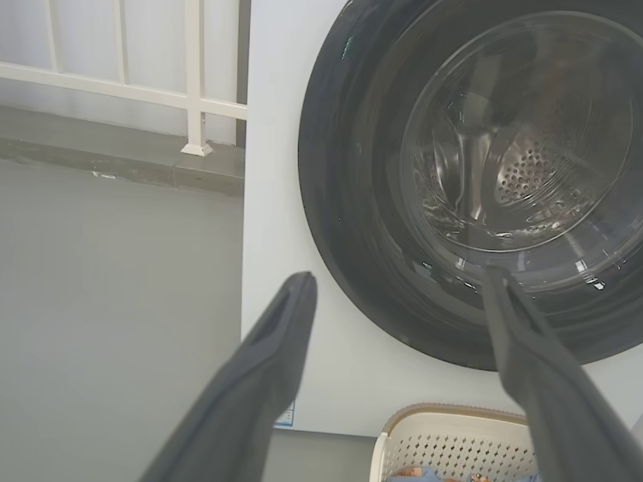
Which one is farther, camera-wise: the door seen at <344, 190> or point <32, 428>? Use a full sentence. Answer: Ranking the door seen at <344, 190> and point <32, 428> by depth, the farther comes out as point <32, 428>.
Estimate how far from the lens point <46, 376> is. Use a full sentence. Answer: Judging by eye, point <46, 376> is 724 mm from the camera.
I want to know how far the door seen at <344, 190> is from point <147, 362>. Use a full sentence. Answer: The straight-line distance between the door seen at <344, 190> and point <147, 362> is 516 mm.
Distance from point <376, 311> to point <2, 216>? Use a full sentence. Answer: The distance separating point <2, 216> and point <376, 311> is roughly 1011 mm.
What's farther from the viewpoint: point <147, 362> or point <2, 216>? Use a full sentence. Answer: Looking at point <147, 362> and point <2, 216>, the one further back is point <2, 216>.
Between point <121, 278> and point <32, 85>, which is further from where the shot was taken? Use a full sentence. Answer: From the camera's viewpoint, the farther of point <32, 85> and point <121, 278> is point <32, 85>.
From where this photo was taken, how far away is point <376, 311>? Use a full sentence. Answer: Point <376, 311> lies at roughly 462 mm from the camera.
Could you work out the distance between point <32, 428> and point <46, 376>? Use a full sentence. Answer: The real-world distance between point <32, 428> and point <46, 376> is approximately 92 mm.
